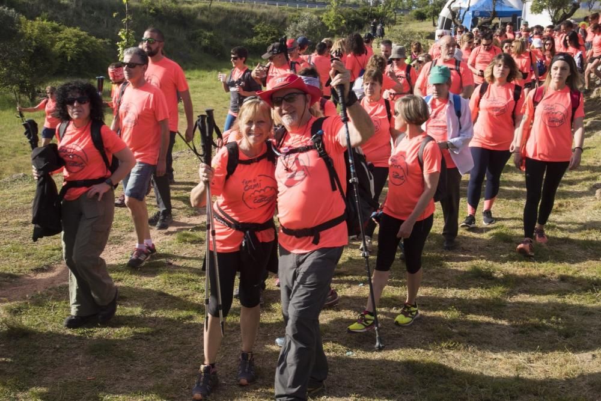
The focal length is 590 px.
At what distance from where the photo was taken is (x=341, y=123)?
3.76m

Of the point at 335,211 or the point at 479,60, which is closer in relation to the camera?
the point at 335,211

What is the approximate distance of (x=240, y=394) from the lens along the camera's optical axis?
4.17 metres

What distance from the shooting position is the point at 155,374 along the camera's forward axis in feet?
14.6

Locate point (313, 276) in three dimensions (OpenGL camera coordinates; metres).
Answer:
(0.08, -0.47, -3.63)

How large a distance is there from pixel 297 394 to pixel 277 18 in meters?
48.6

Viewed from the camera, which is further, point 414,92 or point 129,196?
point 414,92

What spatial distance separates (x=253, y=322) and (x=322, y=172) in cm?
128

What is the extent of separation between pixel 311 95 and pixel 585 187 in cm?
730

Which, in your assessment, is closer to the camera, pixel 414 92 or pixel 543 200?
pixel 543 200

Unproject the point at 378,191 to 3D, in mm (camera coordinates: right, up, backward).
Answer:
(767, 88, -5754)

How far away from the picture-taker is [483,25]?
85.6ft

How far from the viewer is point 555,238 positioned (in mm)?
7352

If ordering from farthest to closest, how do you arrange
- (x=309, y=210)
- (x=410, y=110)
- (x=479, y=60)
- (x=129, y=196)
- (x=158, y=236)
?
(x=479, y=60) > (x=158, y=236) > (x=129, y=196) > (x=410, y=110) > (x=309, y=210)

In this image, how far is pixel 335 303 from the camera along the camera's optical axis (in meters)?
5.61

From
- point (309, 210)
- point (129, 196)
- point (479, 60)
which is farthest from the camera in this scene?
point (479, 60)

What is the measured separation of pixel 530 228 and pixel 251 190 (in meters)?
4.10

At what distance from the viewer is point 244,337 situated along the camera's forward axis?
4.28m

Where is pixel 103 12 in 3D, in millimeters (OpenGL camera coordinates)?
(-12618, 11984, -37625)

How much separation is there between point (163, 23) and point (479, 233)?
3738 cm

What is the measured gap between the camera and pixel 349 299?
5754 mm

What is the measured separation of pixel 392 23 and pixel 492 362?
53401 millimetres

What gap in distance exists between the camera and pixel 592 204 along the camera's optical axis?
8648 mm
